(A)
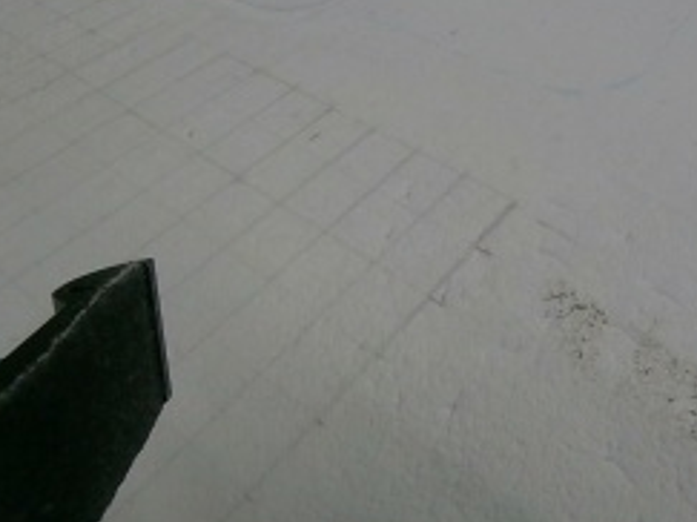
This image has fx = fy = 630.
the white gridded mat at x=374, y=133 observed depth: 22.1 cm
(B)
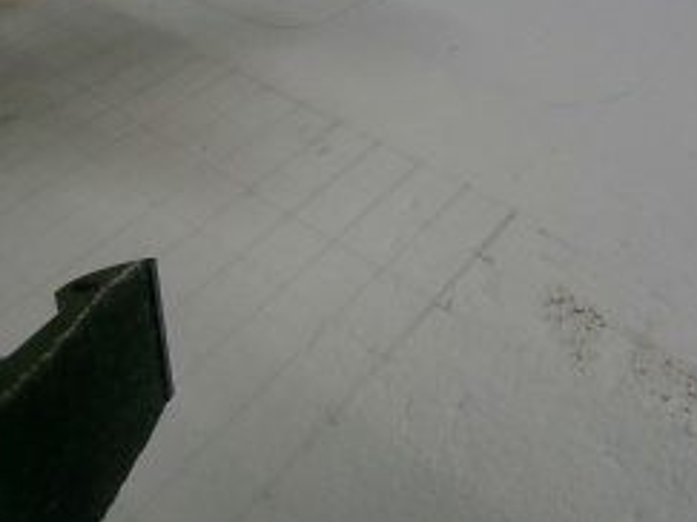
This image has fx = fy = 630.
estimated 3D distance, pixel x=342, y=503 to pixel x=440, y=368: 4.4 cm
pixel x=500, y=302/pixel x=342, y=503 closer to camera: pixel x=342, y=503
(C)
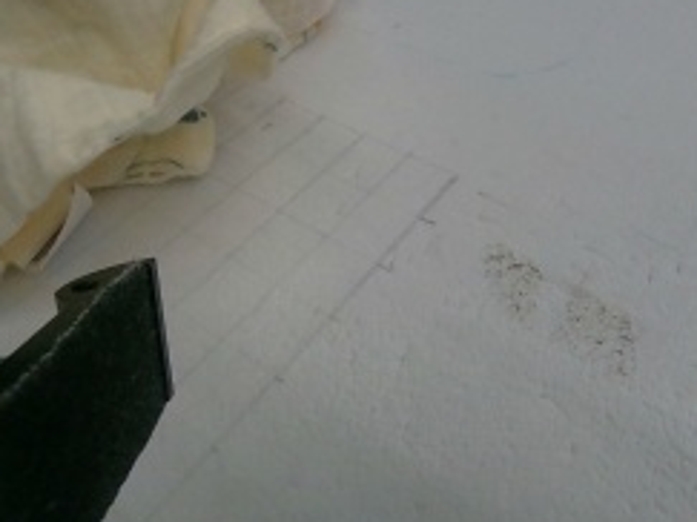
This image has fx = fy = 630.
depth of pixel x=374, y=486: 14.7 cm
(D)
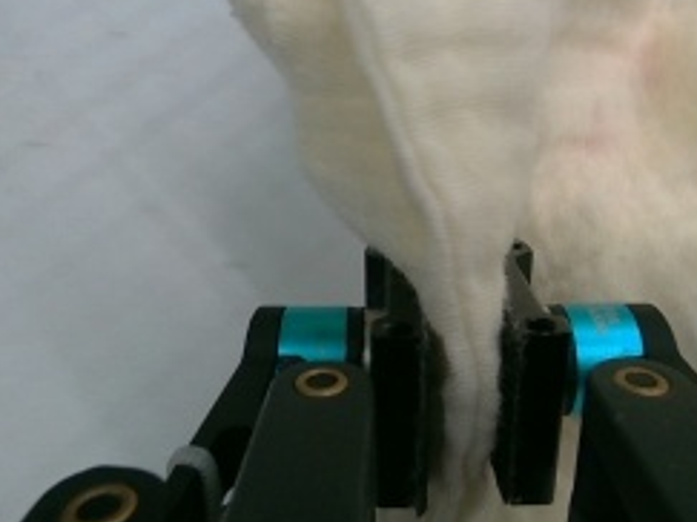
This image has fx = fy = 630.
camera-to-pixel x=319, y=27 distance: 11.3 cm
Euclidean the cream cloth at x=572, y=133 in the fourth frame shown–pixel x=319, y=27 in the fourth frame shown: 5.6 cm
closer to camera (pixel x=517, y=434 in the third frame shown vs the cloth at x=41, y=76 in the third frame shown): pixel x=517, y=434 in the third frame shown
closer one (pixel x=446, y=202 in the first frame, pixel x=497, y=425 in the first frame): pixel x=497, y=425 in the first frame
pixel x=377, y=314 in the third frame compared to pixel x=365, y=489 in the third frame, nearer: pixel x=365, y=489 in the third frame
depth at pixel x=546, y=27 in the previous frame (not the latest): 27.6 cm
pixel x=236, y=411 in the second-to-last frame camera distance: 16.1 cm
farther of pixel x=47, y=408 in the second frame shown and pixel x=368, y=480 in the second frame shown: pixel x=368, y=480 in the second frame shown
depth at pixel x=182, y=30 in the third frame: 18.8 cm
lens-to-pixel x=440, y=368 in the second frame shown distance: 17.0 cm
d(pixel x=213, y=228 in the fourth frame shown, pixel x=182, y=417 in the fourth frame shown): 4.3 cm
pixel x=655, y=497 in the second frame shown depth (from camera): 14.5 cm
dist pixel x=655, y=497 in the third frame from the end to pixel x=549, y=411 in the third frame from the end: 3.1 cm
